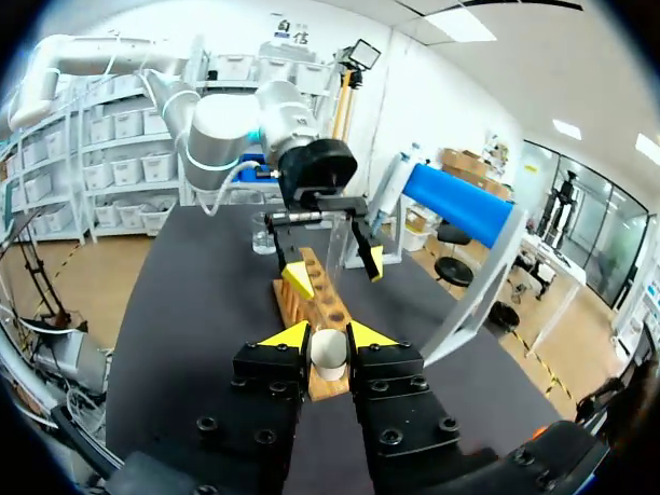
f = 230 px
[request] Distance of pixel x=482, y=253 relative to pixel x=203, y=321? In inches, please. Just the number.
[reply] 129.3
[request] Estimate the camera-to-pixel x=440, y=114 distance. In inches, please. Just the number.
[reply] 103.8
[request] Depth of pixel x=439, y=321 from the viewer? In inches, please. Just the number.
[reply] 16.1
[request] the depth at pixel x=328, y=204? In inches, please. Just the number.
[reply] 10.8
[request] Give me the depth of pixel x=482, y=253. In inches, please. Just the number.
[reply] 104.1
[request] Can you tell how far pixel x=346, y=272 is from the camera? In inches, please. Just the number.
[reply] 20.4
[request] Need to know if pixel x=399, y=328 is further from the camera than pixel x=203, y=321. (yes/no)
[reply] yes
